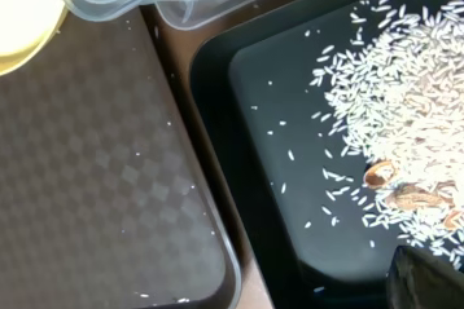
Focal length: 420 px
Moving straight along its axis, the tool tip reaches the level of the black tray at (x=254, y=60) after 0.17 meters.
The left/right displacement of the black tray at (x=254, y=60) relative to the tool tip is 0.05 meters right.
